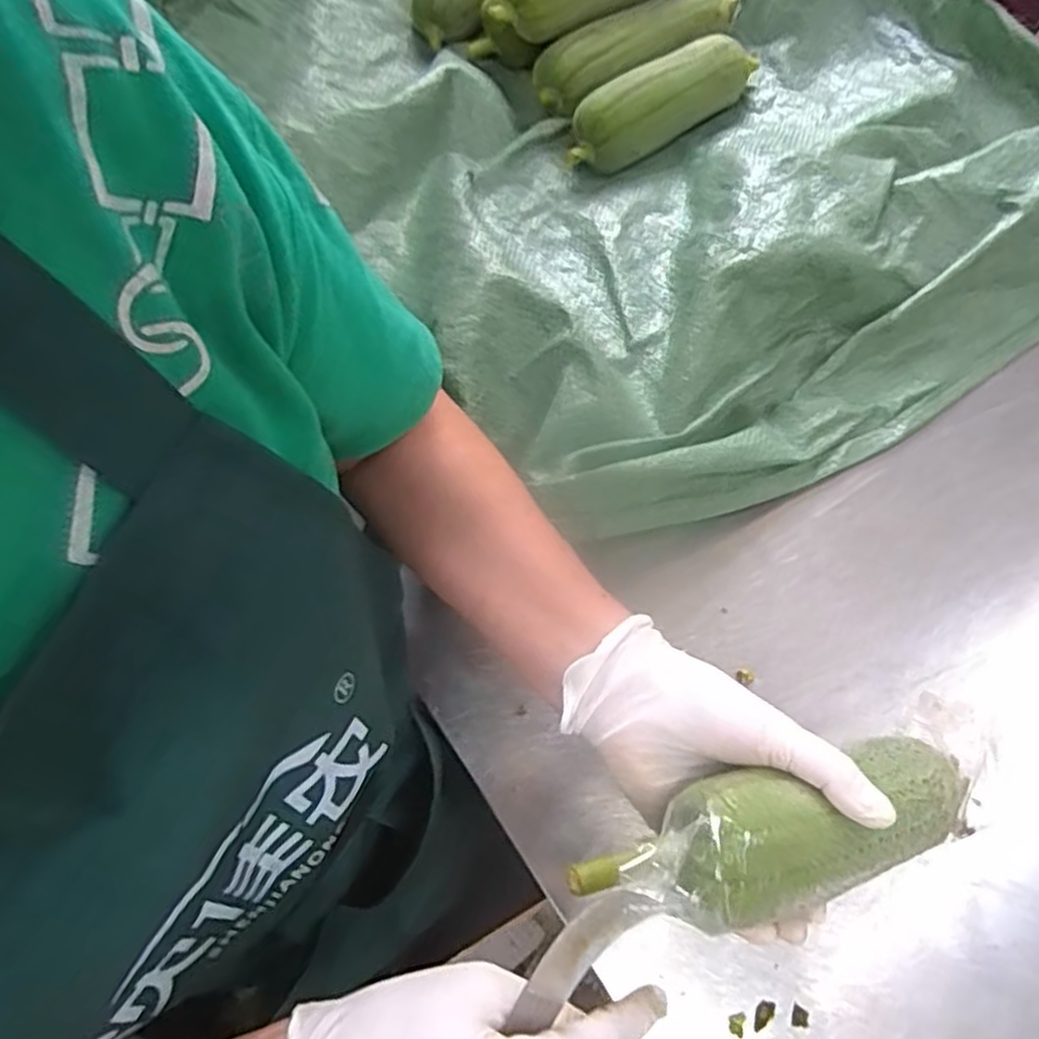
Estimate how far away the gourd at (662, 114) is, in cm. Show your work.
Edge pixels: (570, 161), (753, 56)
Real span ≈ 18.9 cm
Span in the image = √((753 − 570)² + (161 − 56)²) = 211 px
Focal length ≈ 740 px
Distance = focal length × real span ÷ span in the image = 740 × 18.9 ÷ 211 = 66.3 cm
